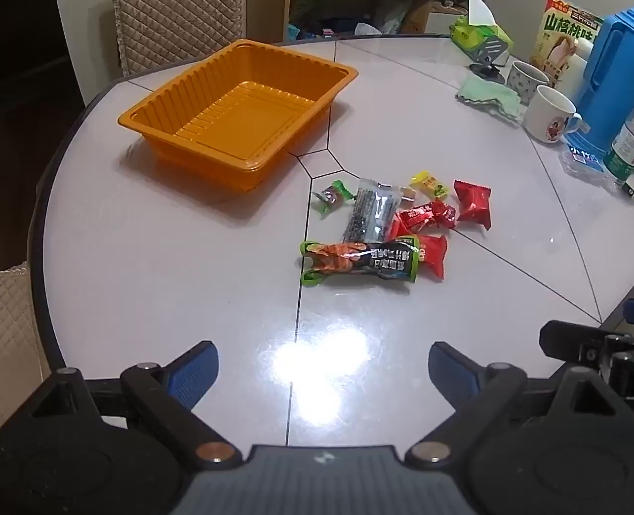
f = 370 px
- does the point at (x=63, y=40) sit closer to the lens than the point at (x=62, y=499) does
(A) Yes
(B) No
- B
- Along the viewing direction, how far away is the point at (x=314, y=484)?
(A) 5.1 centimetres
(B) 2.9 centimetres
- A
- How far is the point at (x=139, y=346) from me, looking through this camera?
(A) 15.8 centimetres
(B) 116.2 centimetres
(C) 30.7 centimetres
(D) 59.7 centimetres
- C
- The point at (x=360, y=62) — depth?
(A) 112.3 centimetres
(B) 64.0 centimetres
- B
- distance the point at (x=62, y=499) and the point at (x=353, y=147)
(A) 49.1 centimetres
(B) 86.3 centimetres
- A
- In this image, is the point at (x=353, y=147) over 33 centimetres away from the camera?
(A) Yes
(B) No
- A
